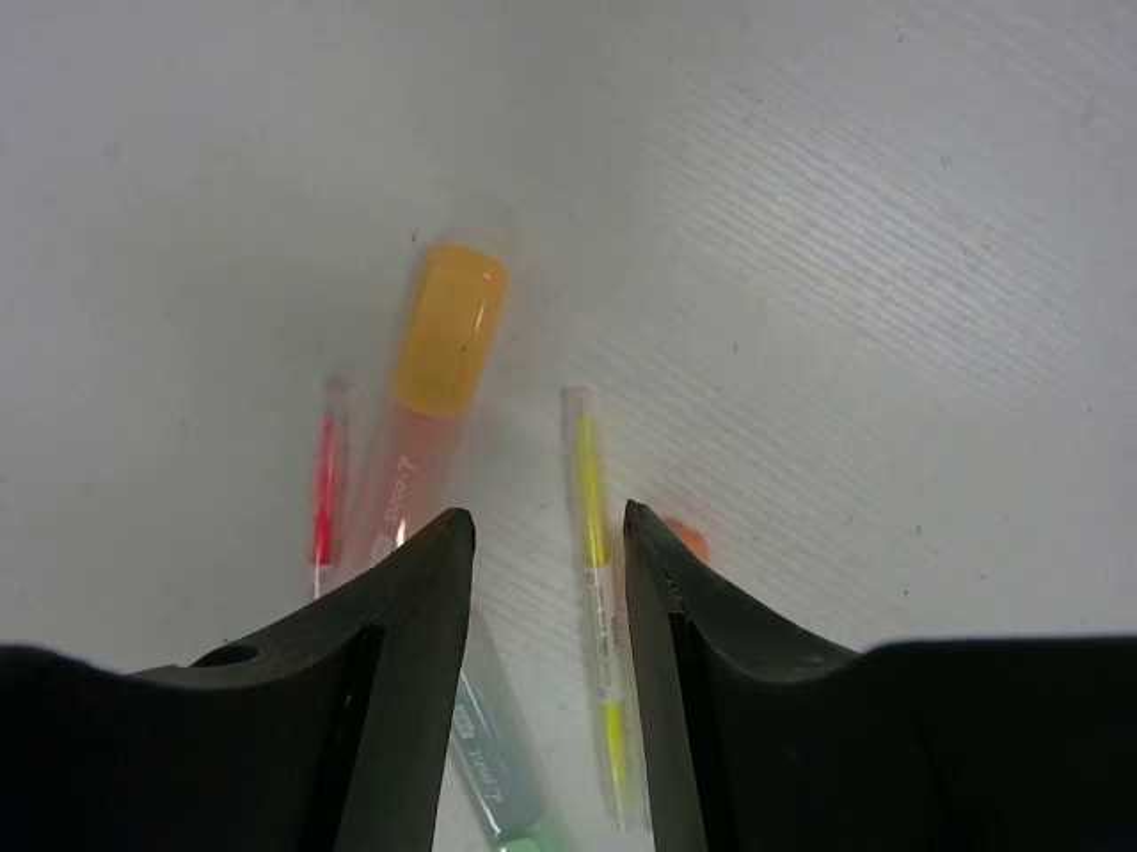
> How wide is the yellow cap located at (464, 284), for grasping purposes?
2 cm
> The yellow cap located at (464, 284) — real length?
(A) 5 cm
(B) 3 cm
(A) 5 cm
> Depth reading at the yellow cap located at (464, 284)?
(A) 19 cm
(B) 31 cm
(A) 19 cm
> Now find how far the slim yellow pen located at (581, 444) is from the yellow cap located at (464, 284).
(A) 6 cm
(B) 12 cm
(A) 6 cm
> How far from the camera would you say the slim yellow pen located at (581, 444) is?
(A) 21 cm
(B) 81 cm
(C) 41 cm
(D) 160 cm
(A) 21 cm
